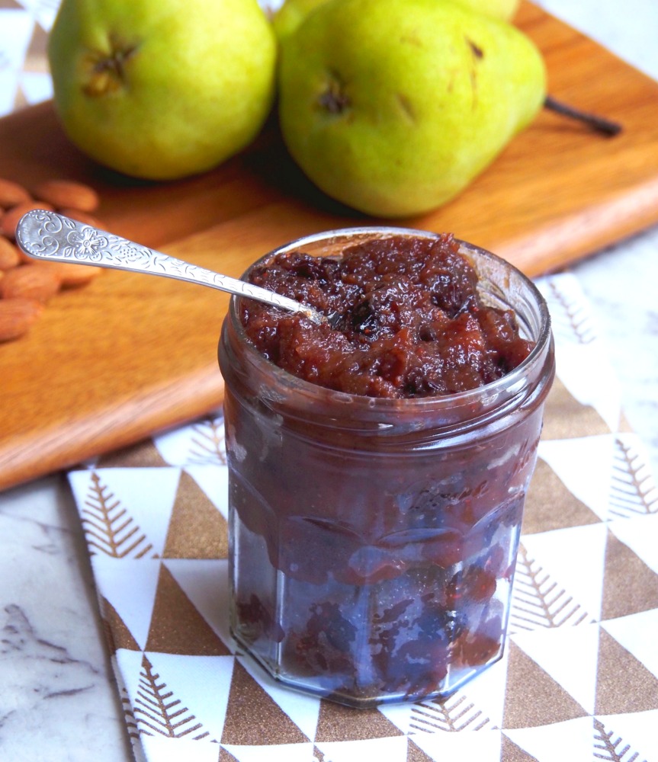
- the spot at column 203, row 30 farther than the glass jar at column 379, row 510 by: 6.3 in
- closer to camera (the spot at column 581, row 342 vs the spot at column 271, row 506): the spot at column 271, row 506
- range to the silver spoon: 14.6 in
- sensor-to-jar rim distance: 13.4 in
